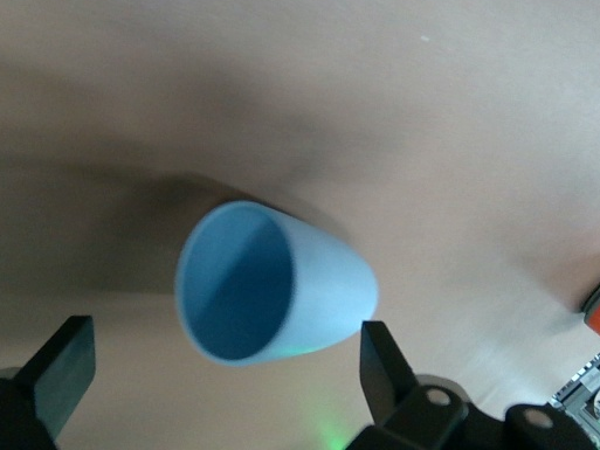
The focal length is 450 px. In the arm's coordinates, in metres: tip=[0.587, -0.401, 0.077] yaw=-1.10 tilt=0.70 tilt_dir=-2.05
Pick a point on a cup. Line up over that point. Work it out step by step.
Cup: at (283, 282)
Where the gripper would land: (157, 206)
Error right in the picture ≈ 0.067 m
Error up in the picture ≈ -0.080 m
Picture right, in the arm's axes = (cos(yaw), sin(yaw)) = (cos(-1.10), sin(-1.10)) = (0.454, -0.891)
Picture up, in the arm's axes = (-sin(yaw), cos(yaw)) = (0.891, 0.454)
Move = error right × picture right + error up × picture up = 0.067 × (0.454, -0.891) + (-0.080) × (0.891, 0.454) = (-0.041, -0.096) m
Goal = tip + move = (0.587, -0.401) + (-0.041, -0.096) = (0.546, -0.497) m
Length of the move = √((-0.041)² + (-0.096)²) = 0.104 m
Lined up before moving (within 0.02 m)? 0.104 ≥ 0.02, so no
